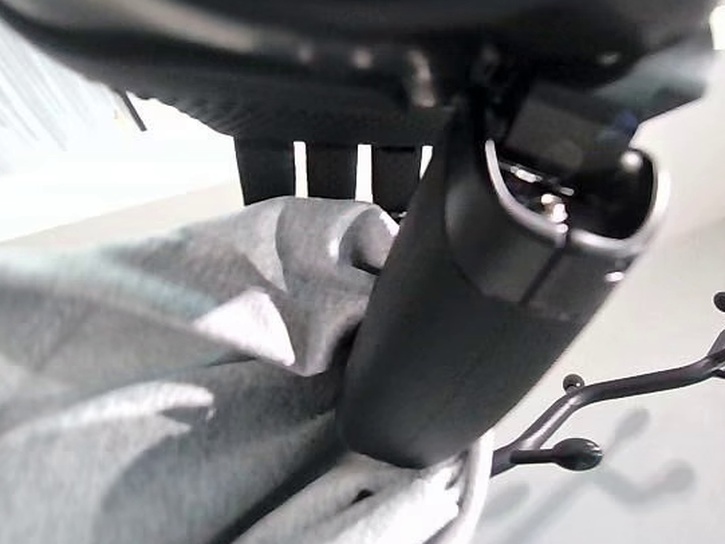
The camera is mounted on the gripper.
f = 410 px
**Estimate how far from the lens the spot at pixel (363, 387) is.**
Looks like 78 mm.

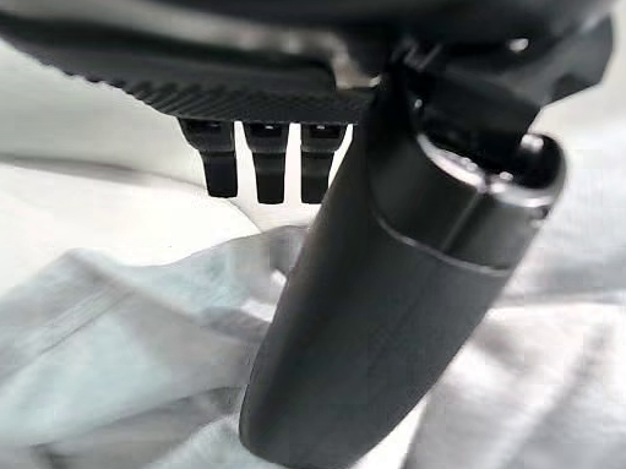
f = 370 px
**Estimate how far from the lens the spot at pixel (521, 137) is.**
Looks like 61 mm.

